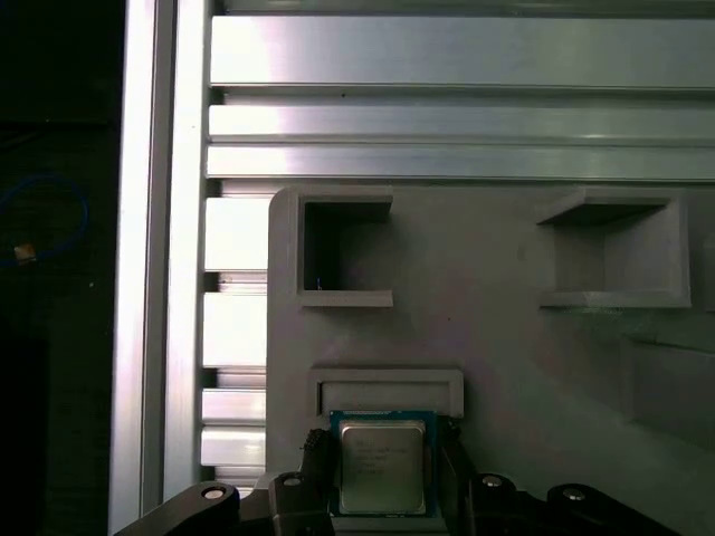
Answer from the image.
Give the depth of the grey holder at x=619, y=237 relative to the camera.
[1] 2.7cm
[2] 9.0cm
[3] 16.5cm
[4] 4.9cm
[3] 16.5cm
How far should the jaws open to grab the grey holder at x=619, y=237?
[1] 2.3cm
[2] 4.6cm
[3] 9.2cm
[2] 4.6cm
